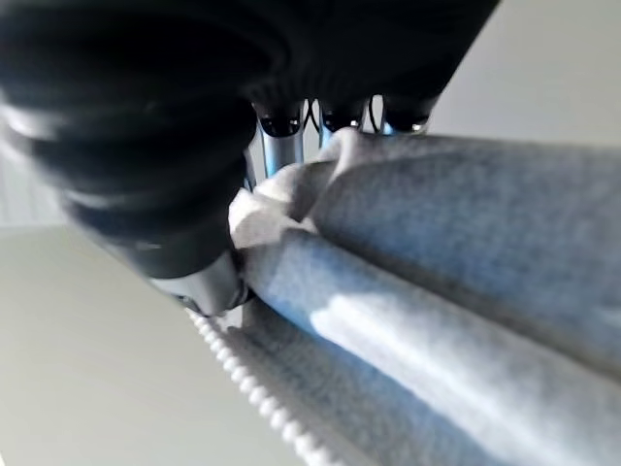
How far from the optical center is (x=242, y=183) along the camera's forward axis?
7.4 centimetres

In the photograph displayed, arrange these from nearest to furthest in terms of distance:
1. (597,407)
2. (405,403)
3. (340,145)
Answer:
1. (597,407)
2. (405,403)
3. (340,145)

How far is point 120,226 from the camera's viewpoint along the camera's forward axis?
0.217 feet

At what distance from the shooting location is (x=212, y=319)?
0.341 feet

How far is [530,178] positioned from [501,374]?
0.04 m

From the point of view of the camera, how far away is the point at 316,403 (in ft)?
0.27

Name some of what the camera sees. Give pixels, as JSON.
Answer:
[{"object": "garment", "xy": [436, 281]}]

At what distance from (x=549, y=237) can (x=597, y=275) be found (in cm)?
1.1

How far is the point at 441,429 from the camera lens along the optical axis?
0.212 ft

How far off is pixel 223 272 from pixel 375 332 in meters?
0.05

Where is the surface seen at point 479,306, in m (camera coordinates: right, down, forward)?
(0.042, 0.013, 0.069)

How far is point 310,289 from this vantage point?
3.37 inches

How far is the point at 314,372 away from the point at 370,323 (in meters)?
0.02

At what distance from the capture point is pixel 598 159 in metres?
0.06

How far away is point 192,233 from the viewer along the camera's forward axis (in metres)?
0.07

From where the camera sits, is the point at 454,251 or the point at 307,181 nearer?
the point at 454,251

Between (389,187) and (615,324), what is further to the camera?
(389,187)

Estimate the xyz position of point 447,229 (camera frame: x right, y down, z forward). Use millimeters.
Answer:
(37, -4, 75)
